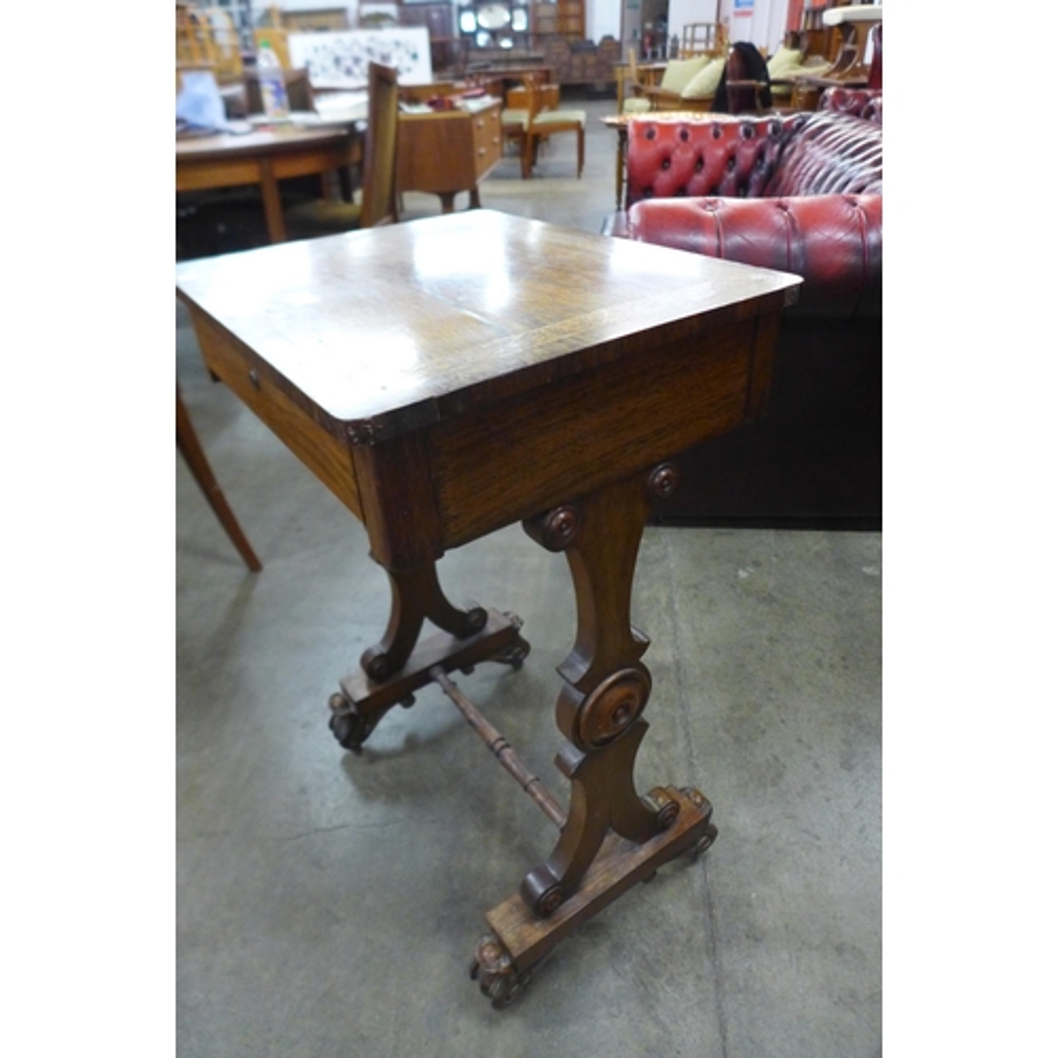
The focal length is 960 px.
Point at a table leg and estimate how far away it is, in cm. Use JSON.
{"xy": [595, 745], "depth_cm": 104.7}
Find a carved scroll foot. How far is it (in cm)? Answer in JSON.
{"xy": [589, 898], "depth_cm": 112.8}
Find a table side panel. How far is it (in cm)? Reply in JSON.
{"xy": [593, 430], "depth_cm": 86.2}
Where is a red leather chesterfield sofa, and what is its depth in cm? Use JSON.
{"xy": [822, 333], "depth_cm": 168.2}
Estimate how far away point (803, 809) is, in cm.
129.7
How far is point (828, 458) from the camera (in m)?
1.82
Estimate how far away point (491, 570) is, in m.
1.87
